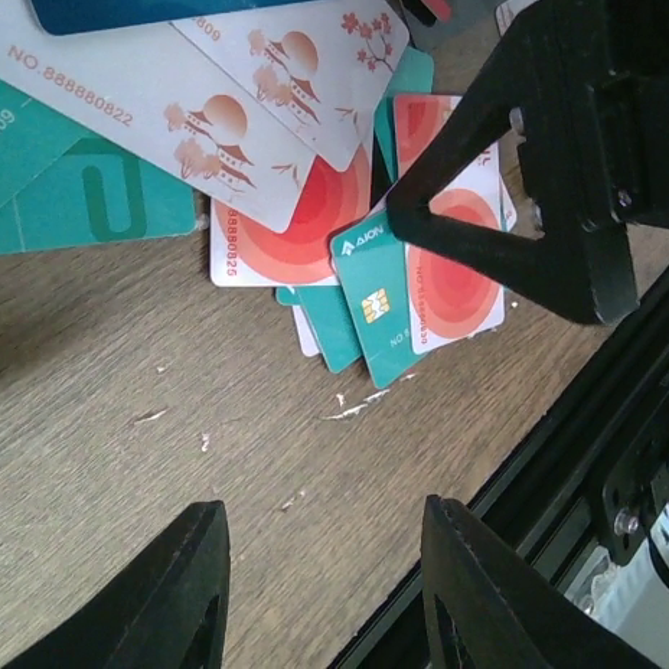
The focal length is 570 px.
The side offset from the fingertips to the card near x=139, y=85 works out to 1.7 in left.
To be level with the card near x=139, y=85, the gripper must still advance 2.8 in.
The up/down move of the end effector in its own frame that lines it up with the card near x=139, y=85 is 2.7 in up.
